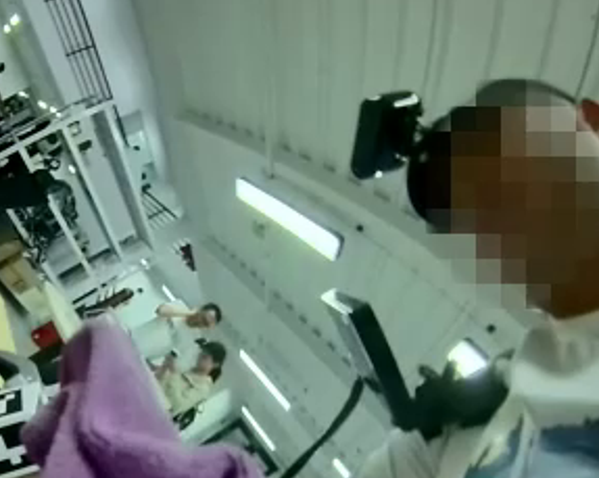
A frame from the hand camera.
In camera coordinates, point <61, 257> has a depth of 4.00 meters.
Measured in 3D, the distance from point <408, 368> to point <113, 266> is 3.20 meters.
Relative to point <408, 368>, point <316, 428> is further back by 1.50 meters.
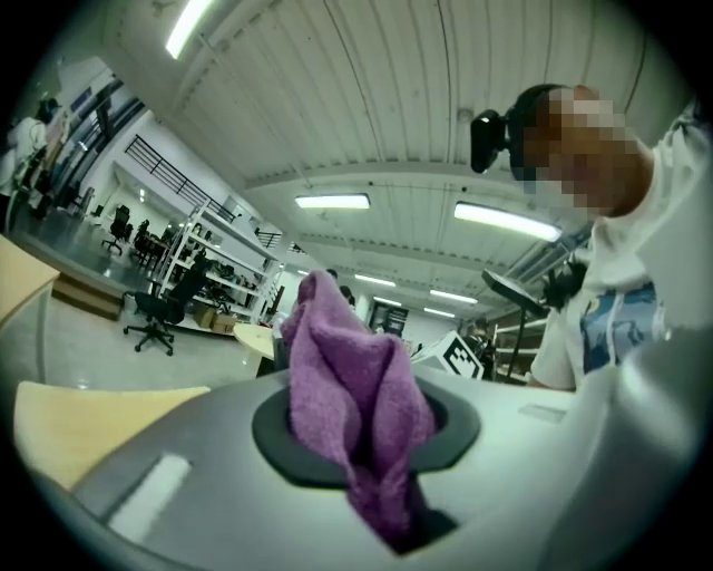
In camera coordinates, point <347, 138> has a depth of 1.34 meters.
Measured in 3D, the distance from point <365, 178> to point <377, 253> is 1.75 meters.
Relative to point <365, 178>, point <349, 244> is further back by 1.72 meters.
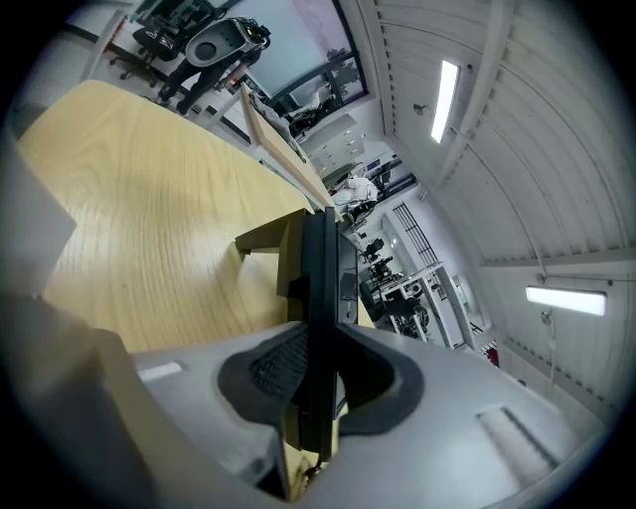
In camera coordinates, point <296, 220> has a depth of 0.10 meters.
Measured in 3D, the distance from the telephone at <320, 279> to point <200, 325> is 0.08 meters.
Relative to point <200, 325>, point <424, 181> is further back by 2.40 meters.
